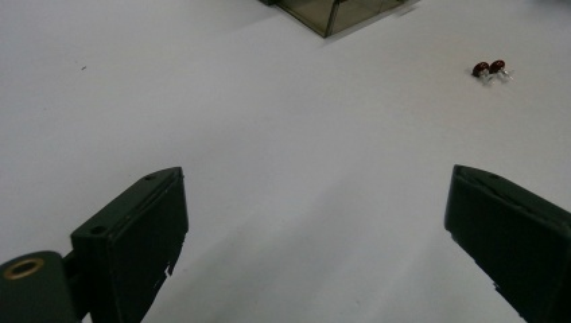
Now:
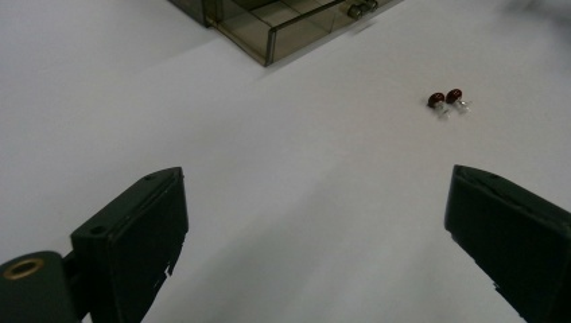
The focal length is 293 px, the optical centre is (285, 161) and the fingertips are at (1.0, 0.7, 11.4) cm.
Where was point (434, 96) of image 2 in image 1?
[479, 65]
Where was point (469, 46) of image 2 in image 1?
[507, 28]
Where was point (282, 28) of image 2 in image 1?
[343, 2]
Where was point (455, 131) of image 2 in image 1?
[500, 95]
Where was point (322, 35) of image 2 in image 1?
[371, 15]
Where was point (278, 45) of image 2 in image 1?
[337, 18]
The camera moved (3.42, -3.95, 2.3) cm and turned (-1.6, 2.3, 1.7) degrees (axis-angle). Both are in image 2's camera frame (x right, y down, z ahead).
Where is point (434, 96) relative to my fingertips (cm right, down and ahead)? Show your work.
Match in image 1: (479, 65)
Lens distortion: small
Without the rotation = (479, 65) rotated by (1.6, -2.3, -1.7) degrees = (461, 53)
Shift in y = 53 - 96 = -43 px
Pixels from centre = 53 - 161 = -108 px
Depth = (focal length * move down - pixels from centre * move ahead) / shift = (293 * (-3.95) - (-108) * 2.3) / (-43) = (-1157.35 - (-248.4)) / (-43) = -908.95 / (-43) = 21.1 cm
Right of the camera ~ 10.8 cm
Down from the camera ~ -4.8 cm
From the fingertips = (right, down, depth) - fingertips = (10.8, -4.8, 21.1) - (1.0, 0.7, 11.4) = (9.8, -5.5, 9.7) cm
Would closing now pinch that exact spot? no
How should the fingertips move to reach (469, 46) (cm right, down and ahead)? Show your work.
Match in image 1: (507, 28)
Lens distortion: small
Without the rotation = (507, 28) rotated by (1.6, -2.3, -1.7) degrees = (488, 16)
Shift in y = 16 - 46 = -30 px
Pixels from centre = 16 - 161 = -145 px
Depth = (focal length * move down - pixels from centre * move ahead) / shift = (293 * (-3.95) - (-145) * 2.3) / (-30) = (-1157.35 - (-333.5)) / (-30) = -823.85 / (-30) = 27.5 cm
Right of the camera ~ 17.4 cm
Down from the camera ~ -11.0 cm
From the fingertips = (right, down, depth) - fingertips = (17.4, -11.0, 27.5) - (1.0, 0.7, 11.4) = (16.4, -11.7, 16.1) cm
Would closing now pinch that exact spot? no
